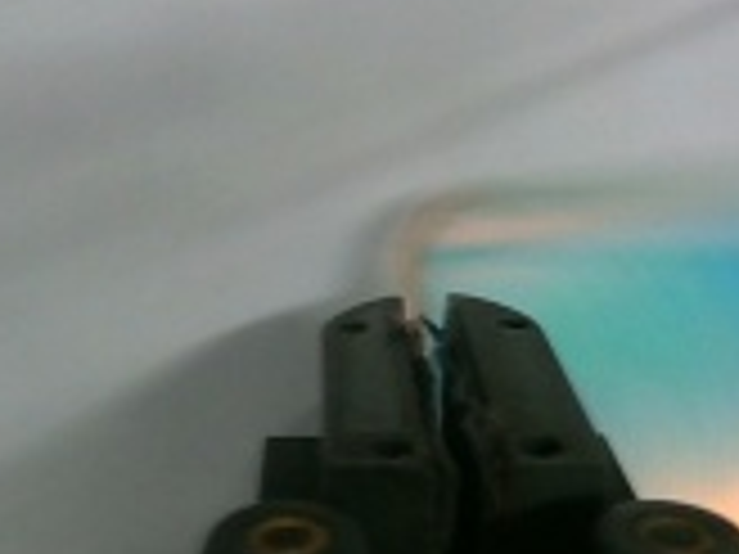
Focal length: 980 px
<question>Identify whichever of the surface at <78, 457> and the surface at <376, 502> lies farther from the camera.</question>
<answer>the surface at <78, 457></answer>
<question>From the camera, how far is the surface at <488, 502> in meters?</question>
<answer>0.075m</answer>
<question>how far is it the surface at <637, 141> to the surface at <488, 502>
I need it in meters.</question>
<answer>0.068m</answer>
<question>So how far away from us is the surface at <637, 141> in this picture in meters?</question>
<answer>0.129m</answer>
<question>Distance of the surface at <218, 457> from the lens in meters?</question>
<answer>0.109m</answer>
